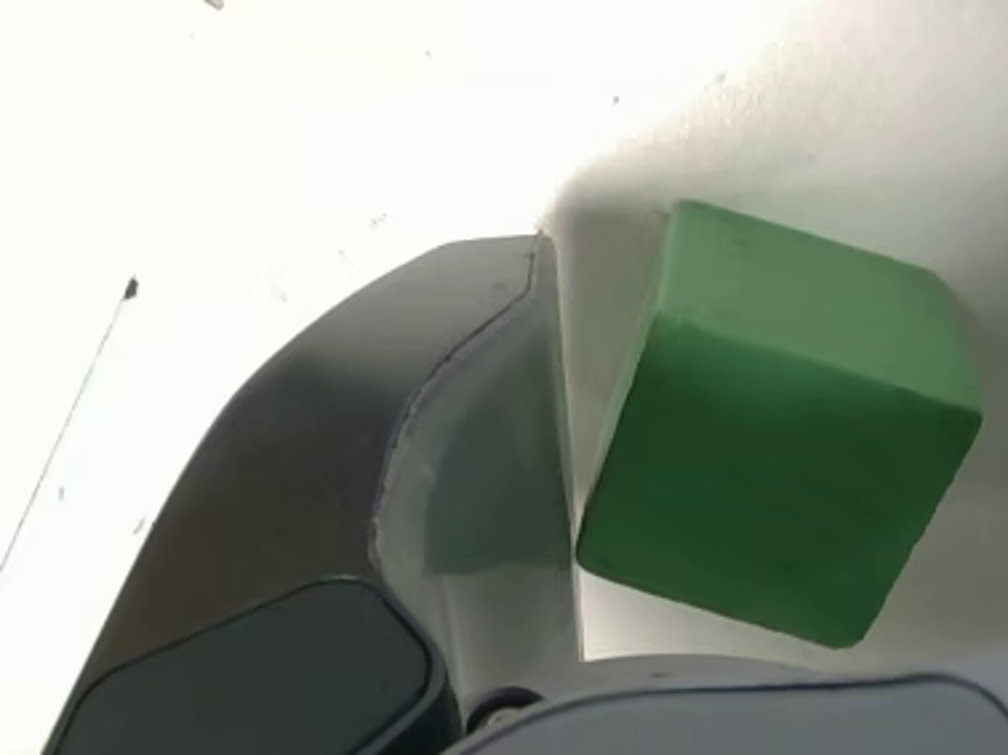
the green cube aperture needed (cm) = 4
